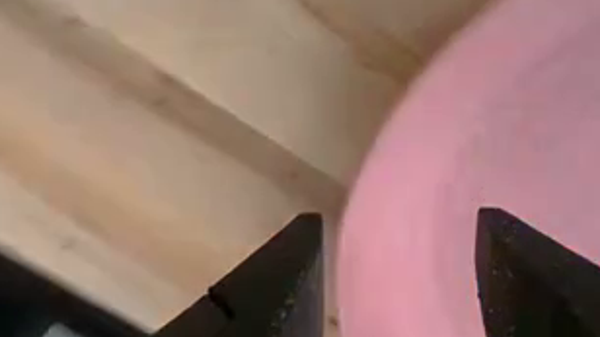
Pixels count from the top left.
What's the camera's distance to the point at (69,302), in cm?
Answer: Roughly 22.5 centimetres.
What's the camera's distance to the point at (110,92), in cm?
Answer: Roughly 17.5 centimetres.
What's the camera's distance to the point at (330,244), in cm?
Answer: Roughly 18.7 centimetres.
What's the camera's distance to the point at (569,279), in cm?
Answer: Roughly 7.6 centimetres.
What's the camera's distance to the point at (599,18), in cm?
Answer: Roughly 12.7 centimetres.
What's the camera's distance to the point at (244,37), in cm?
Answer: Roughly 15.7 centimetres.
